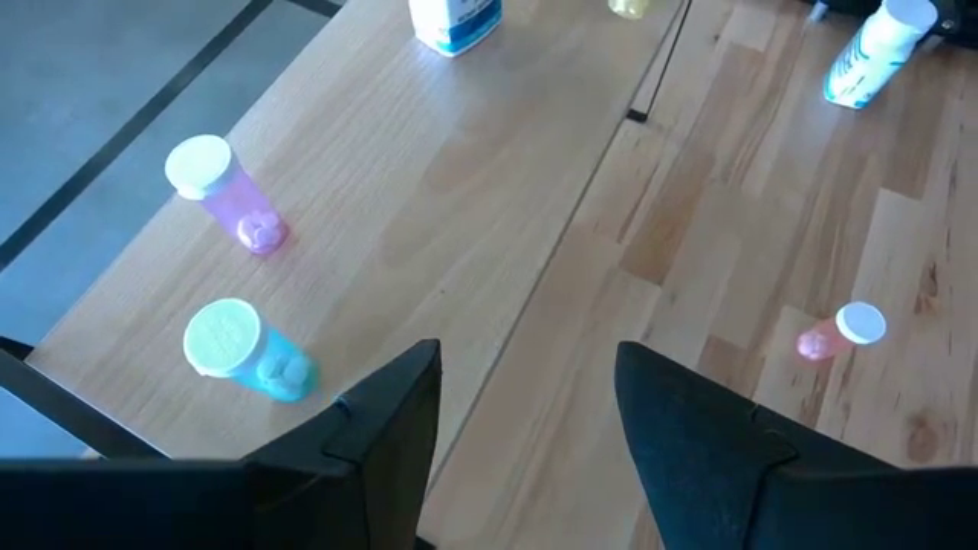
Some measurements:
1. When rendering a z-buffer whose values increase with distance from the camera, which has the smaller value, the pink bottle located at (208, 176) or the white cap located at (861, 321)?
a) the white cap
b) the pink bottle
b
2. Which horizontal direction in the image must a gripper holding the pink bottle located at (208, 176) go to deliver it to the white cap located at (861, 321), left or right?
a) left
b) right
b
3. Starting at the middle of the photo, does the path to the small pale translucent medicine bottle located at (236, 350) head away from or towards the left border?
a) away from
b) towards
b
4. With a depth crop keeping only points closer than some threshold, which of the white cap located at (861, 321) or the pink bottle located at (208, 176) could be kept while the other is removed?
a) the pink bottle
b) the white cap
a
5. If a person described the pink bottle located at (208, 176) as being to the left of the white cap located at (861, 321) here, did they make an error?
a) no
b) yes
a
